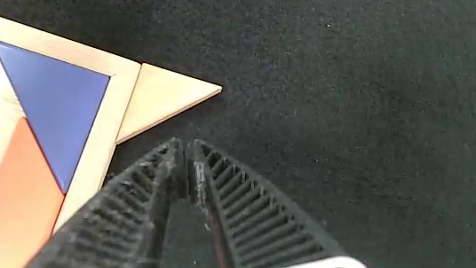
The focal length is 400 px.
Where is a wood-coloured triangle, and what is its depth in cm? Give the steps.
Position in the image: (160, 98)
Edge pixels: (143, 63), (170, 117)
Size in the image = sqrt((170 - 143)**2 + (117 - 63)**2) = 60 px
Real size ~ 2.6 cm
Distance = focal length * real size / size in the image = 400 * 2.6 / 60 = 17.3 cm
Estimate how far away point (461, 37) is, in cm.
21.0
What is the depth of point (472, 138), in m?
0.196
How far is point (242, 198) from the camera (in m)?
0.106
